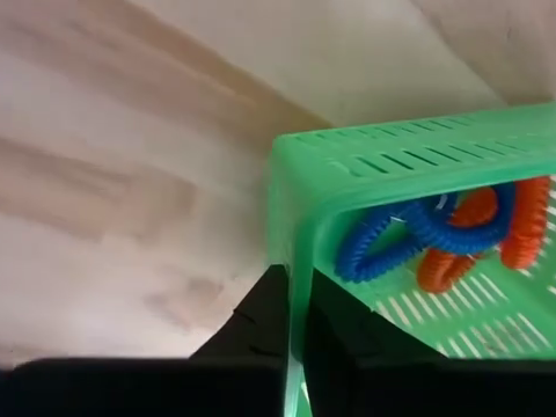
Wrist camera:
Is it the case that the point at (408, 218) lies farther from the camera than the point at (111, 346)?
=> no
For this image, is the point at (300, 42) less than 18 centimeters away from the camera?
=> yes
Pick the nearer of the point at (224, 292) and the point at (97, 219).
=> the point at (97, 219)
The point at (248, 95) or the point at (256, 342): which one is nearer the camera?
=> the point at (256, 342)
